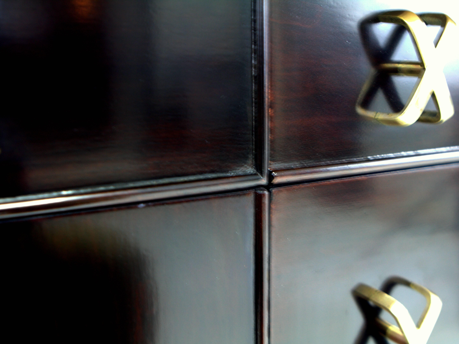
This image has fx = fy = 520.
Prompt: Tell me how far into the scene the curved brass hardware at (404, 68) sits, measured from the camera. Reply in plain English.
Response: Depth: 12.9 inches.

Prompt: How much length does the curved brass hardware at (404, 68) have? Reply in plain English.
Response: close to 2.8 inches

